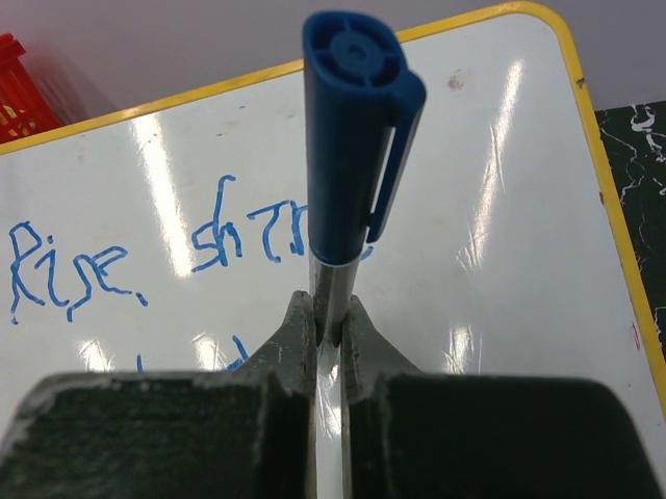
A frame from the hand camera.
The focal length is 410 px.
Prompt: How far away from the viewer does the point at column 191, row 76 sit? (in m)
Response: The point at column 191, row 76 sits about 0.511 m away.

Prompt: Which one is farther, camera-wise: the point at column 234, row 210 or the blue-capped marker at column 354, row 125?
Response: The point at column 234, row 210 is the farther one.

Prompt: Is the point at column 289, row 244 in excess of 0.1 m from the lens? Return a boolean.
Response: True

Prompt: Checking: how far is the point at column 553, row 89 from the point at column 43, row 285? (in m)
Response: Around 0.274 m, point to point.

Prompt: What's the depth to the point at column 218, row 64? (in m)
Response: Estimated at 0.493 m.

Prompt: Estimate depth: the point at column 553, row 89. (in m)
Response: I'd estimate 0.180 m.

